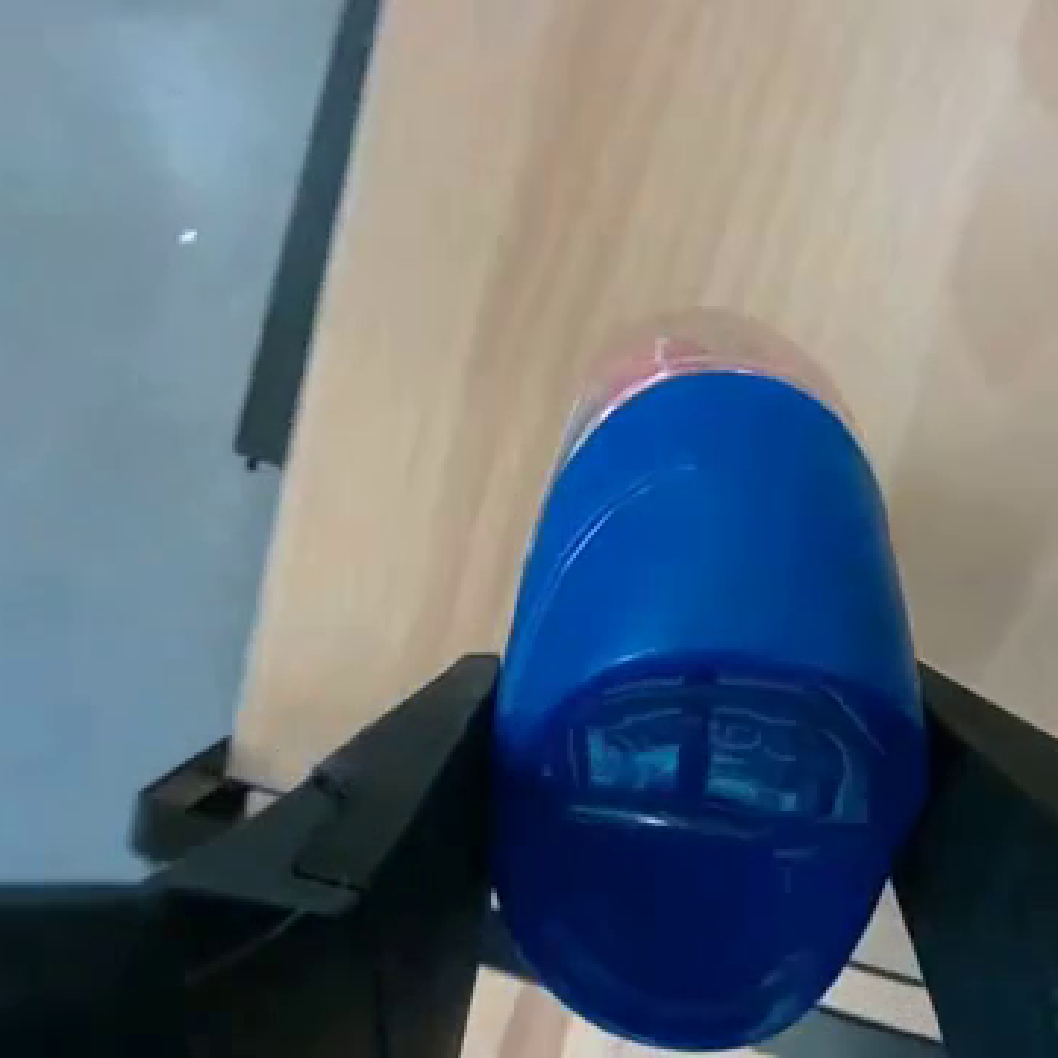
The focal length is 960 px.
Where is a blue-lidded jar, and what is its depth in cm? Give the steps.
Pixel: (709, 753)
Edge pixels: (505, 678), (919, 688)
Apparent size = sqrt((919 - 505)^2 + (688 - 678)^2) = 414 px
Real size ≈ 3.7 cm
Distance from the camera = focal length * real size / apparent size = 960 * 3.7 / 414 = 8.6 cm
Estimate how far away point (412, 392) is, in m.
0.18
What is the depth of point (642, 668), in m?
0.08
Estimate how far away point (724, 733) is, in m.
0.08
